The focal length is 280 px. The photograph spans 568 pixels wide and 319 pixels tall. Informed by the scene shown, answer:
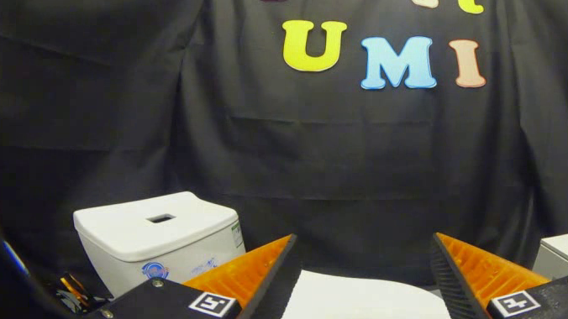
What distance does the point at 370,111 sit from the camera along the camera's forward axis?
1.103 metres

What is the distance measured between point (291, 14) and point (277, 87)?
45.7 cm

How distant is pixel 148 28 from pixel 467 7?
1615mm

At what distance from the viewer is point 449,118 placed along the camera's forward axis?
1.019 meters

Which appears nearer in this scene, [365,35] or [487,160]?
[487,160]

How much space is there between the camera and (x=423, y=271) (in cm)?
102.4

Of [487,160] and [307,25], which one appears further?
[307,25]

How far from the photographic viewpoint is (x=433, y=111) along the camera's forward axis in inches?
40.81

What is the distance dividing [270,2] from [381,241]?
1412 millimetres

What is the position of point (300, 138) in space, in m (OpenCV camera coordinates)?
(0.067, -0.102, 1.149)

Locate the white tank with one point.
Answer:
(157, 235)

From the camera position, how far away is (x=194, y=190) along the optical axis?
1184 mm

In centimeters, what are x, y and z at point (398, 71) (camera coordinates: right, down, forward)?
(49.8, -45.0, 108.9)

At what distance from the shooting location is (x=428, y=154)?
40.55 inches

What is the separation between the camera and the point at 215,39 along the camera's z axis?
1.165 metres

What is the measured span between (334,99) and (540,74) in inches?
37.93

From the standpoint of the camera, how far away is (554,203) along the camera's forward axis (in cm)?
64.7
